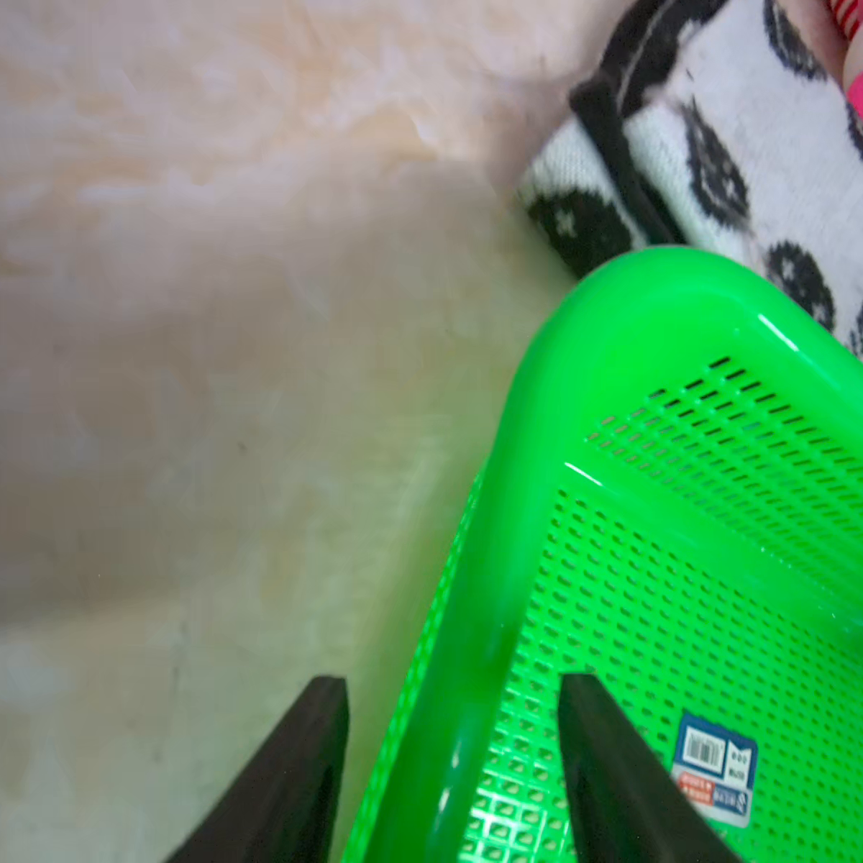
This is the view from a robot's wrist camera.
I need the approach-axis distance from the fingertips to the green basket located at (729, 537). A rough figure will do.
Still 11 cm.
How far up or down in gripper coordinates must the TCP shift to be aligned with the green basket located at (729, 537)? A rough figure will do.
Shift 5 cm down.
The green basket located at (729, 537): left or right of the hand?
Confirmed: right.
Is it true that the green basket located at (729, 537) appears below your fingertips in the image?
No.
